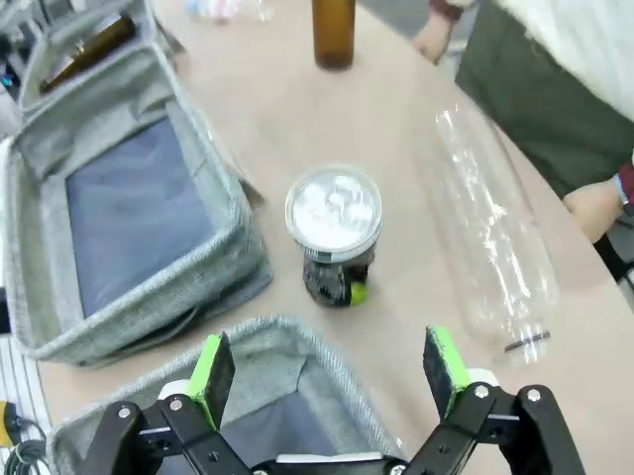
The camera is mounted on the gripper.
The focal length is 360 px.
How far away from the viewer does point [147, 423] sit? 0.086 m.
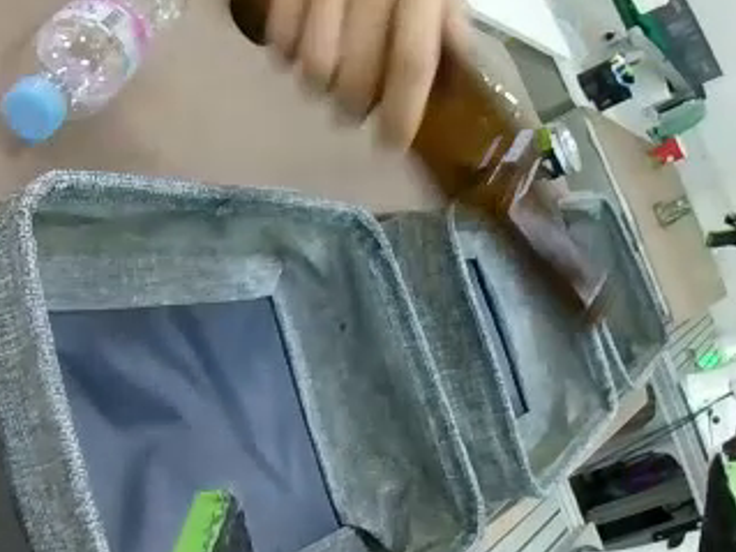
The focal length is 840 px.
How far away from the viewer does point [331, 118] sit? 0.707 m.
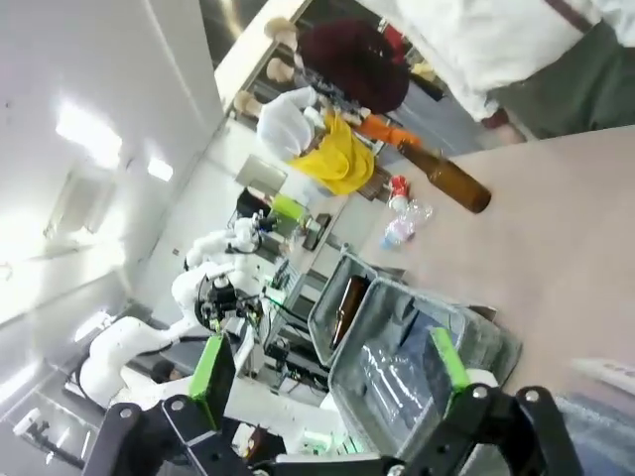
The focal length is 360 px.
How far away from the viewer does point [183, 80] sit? 3.301 m.
